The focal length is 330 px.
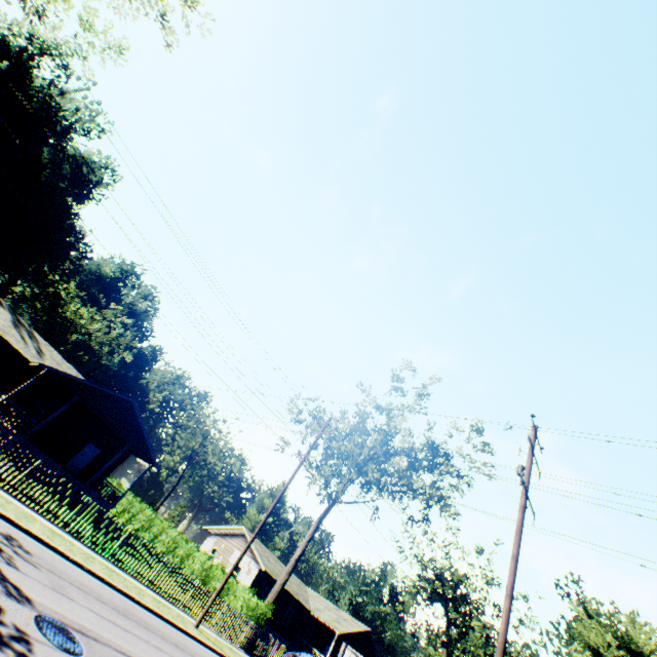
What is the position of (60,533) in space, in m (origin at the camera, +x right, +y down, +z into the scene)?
(-9.72, 7.42, 11.90)

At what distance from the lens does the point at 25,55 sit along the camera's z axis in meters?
42.8

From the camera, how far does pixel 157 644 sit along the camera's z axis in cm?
943

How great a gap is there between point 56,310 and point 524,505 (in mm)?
64260

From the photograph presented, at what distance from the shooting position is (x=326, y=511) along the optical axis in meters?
26.2

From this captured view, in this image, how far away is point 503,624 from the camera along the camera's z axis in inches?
350

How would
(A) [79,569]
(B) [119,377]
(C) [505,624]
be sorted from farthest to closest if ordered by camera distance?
(B) [119,377] → (A) [79,569] → (C) [505,624]

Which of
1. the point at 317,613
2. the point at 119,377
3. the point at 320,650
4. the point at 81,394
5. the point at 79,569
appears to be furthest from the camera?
the point at 119,377

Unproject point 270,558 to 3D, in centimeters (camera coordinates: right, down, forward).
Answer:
(-676, 2686, 3828)

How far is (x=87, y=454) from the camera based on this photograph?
26547 mm

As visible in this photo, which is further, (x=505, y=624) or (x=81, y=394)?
(x=81, y=394)

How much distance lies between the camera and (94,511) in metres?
13.9

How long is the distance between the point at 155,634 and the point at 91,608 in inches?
119

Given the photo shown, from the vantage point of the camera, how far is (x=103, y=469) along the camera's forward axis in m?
23.1

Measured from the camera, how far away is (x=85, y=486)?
72.8ft

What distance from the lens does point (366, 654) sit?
38469mm

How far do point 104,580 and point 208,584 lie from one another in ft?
45.3

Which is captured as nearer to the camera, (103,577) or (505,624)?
(505,624)

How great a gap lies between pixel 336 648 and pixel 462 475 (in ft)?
115

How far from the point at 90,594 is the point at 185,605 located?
9752mm

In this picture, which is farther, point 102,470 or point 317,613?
point 317,613

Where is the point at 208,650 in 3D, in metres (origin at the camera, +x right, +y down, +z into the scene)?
(-4.83, 12.99, 13.26)

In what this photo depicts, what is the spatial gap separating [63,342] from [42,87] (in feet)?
133
